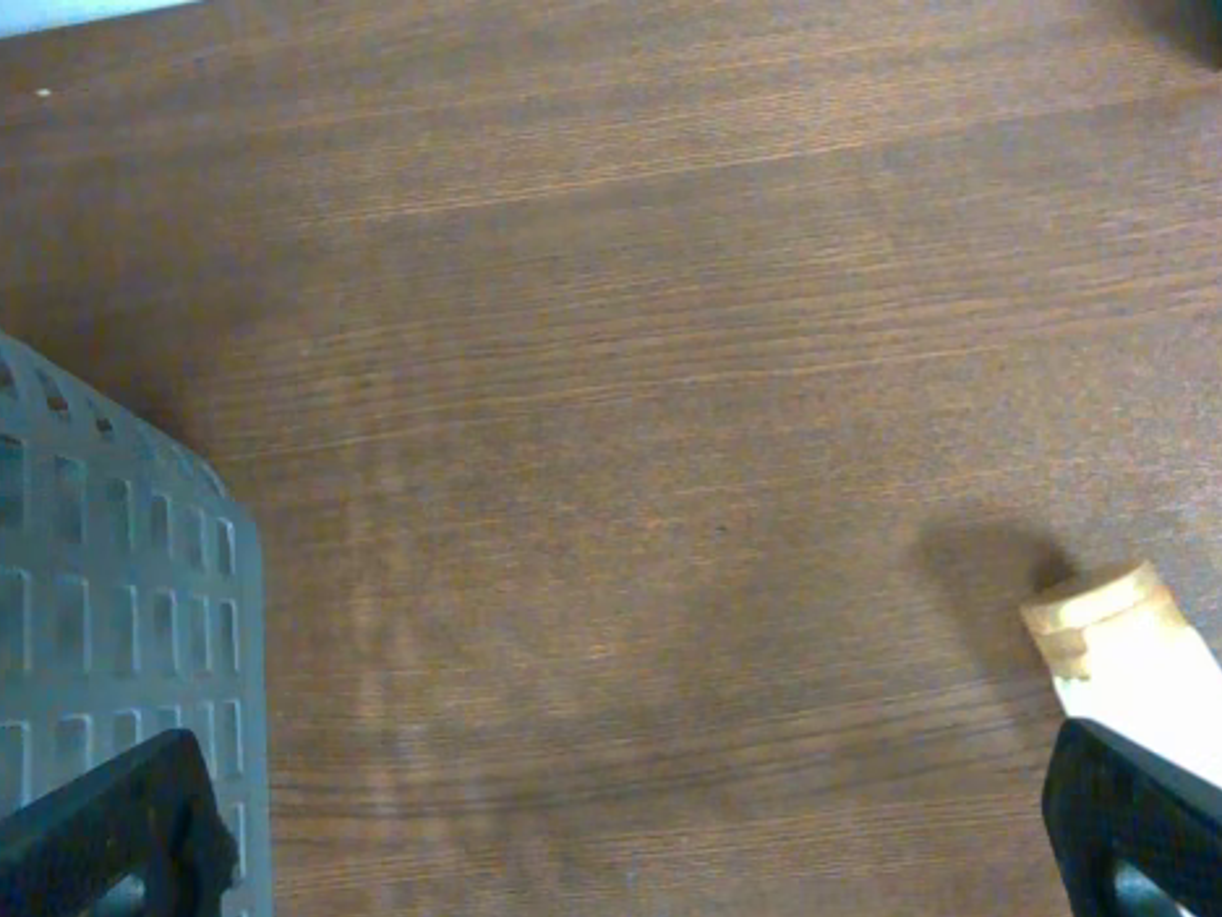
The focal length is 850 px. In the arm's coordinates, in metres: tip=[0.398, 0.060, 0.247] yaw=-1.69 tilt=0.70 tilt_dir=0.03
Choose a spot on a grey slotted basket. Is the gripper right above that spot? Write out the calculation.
Grey slotted basket: pixel (9, 602)
Spot straight below the gripper: (706, 704)
Gap right in the image ≈ -0.164 m
Gap up in the image ≈ 0.026 m
Image right, in the arm's axes = (cos(yaw), sin(yaw)) = (cos(-1.69), sin(-1.69)) = (-0.119, -0.993)
Image up, in the arm's axes = (-sin(yaw), cos(yaw)) = (0.993, -0.119)
Move = gap right × image right + gap up × image up = -0.164 × (-0.119, -0.993) + 0.026 × (0.993, -0.119) = (0.045, 0.160) m
Target = tip + move = (0.398, 0.060) + (0.045, 0.160) = (0.443, 0.220) m
Length of the move = √(0.045² + 0.160²) = 0.166 m
Lined up (within 0.02 m)? 0.166 ≥ 0.02, so no
